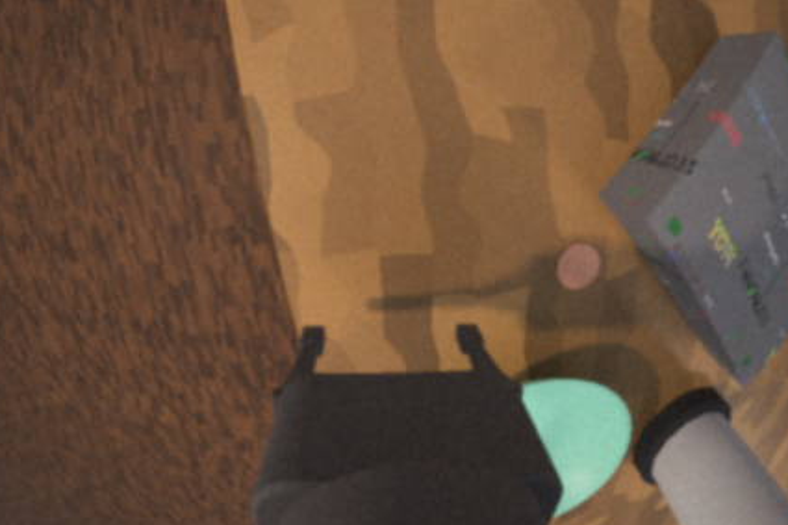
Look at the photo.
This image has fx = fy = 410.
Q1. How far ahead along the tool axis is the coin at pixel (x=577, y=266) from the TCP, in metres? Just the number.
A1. 0.019

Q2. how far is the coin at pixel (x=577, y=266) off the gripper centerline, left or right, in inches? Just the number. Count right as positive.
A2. 3.9

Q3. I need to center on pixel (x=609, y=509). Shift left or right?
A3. right

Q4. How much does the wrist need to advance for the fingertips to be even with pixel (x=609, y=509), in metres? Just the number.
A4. 0.022

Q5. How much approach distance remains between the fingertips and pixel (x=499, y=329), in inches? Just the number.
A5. 0.9

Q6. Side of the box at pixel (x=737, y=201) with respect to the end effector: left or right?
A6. right

